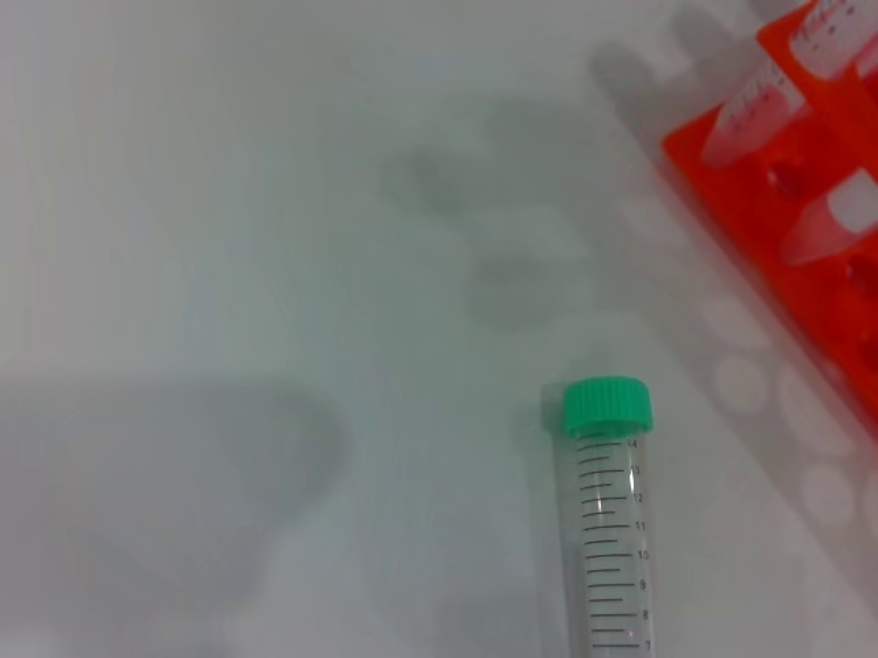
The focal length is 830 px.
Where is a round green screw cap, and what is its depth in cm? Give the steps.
Location: (601, 405)
Opposite edges: (564, 406), (650, 406)
Apparent size = 650 - 564 = 86 px
Real size ≈ 1.9 cm
Distance from the camera = focal length * real size / apparent size = 830 * 1.9 / 86 = 18.3 cm
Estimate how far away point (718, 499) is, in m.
0.200
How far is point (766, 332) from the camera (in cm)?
22.1
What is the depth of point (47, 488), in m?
0.158
